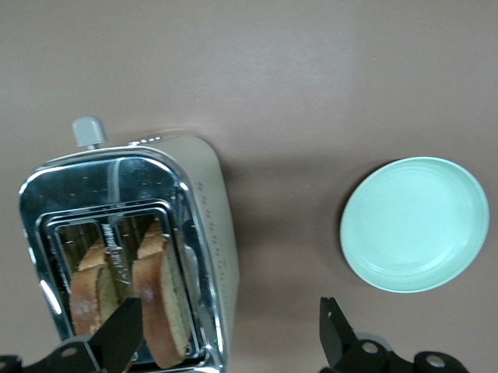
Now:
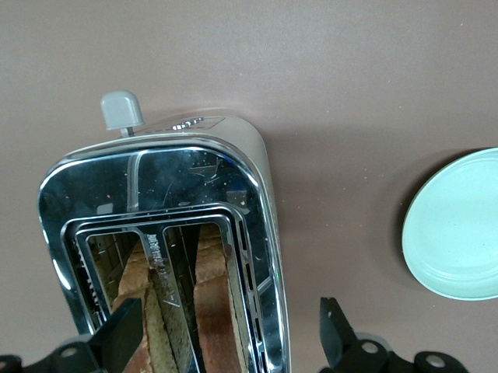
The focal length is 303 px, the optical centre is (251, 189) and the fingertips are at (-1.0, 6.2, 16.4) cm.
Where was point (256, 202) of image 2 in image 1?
[184, 197]
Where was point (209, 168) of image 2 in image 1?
[147, 171]
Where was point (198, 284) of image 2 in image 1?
[137, 259]
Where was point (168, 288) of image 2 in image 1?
[120, 268]
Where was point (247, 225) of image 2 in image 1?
[177, 215]
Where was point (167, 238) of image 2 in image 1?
[121, 229]
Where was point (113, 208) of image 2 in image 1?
[76, 204]
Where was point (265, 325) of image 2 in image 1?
[200, 300]
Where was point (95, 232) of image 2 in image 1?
[63, 223]
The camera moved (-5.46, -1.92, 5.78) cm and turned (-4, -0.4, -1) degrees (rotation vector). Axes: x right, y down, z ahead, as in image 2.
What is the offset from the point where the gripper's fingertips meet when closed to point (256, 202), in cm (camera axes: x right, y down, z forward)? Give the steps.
Same point in image 1: (184, 197)
Lens distortion: small
Without the rotation = (184, 197) rotated by (4, 0.4, 1) degrees = (186, 175)
Disparity in x = 186 − 256 = -70 px
Pixels from centre = 186 − 251 = -65 px
Depth = (focal length × move right − pixels from centre × move ahead) ÷ disparity = (303 × (-5.46) − (-65) × 5.78) ÷ (-70) = (-1654.38 − (-375.7)) ÷ (-70) = -1278.68 ÷ (-70) = 18.3 cm
Right of the camera = (x − centre x) × depth ÷ focal length = (256 − 251) × 18.3 ÷ 303 = 0.3 cm
Down from the camera = (y − centre y) × depth ÷ focal length = (202 − 189) × 18.3 ÷ 303 = 0.8 cm
From the fingertips = (right, down, depth) − fingertips = (0.3, 0.8, 18.3) − (-1.0, 6.2, 16.4) = (1.3, -5.4, 1.9) cm
Between the fingers? no
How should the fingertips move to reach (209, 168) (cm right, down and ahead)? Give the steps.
Same point in image 1: (147, 171)
Lens distortion: small
Without the rotation = (147, 171) rotated by (4, 0.4, 1) degrees = (149, 148)
Disparity in x = 149 − 209 = -60 px
Pixels from centre = 149 − 251 = -102 px
Depth = (focal length × move right − pixels from centre × move ahead) ÷ disparity = (303 × (-5.46) − (-102) × 5.78) ÷ (-60) = (-1654.38 − (-589.56)) ÷ (-60) = -1064.82 ÷ (-60) = 17.7 cm
Right of the camera = (x − centre x) × depth ÷ focal length = (209 − 251) × 17.7 ÷ 303 = -2.5 cm
Down from the camera = (y − centre y) × depth ÷ focal length = (168 − 189) × 17.7 ÷ 303 = -1.2 cm
From the fingertips = (right, down, depth) − fingertips = (-2.5, -1.2, 17.7) − (-1.0, 6.2, 16.4) = (-1.5, -7.4, 1.3) cm
Between the fingers? no
